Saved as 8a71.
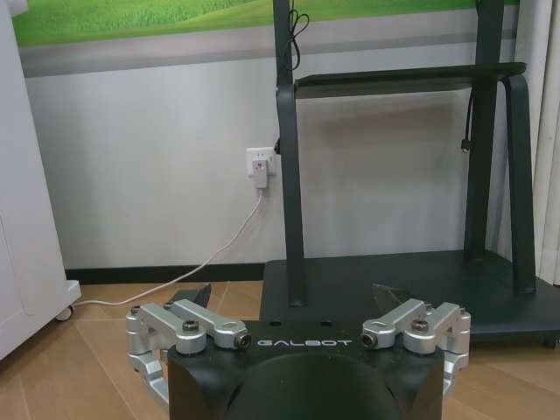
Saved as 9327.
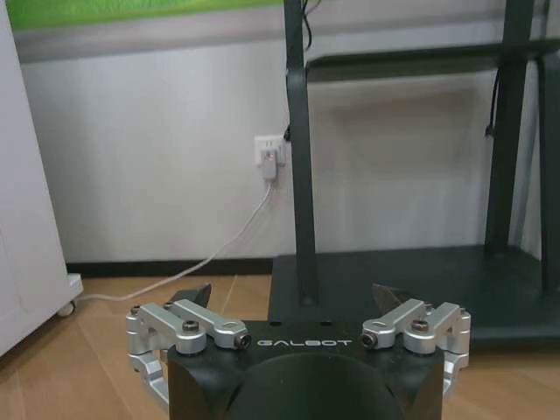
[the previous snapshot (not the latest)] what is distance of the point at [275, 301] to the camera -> ~0.824m
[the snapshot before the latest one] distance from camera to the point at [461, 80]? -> ~0.772m
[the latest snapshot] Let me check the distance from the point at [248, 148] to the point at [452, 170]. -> ~0.599m
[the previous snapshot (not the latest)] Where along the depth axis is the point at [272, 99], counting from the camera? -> ~1.012m
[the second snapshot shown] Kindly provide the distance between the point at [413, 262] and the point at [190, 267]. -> ~0.680m
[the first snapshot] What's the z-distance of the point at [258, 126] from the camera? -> ~1.043m
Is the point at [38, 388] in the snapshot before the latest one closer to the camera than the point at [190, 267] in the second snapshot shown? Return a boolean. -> true
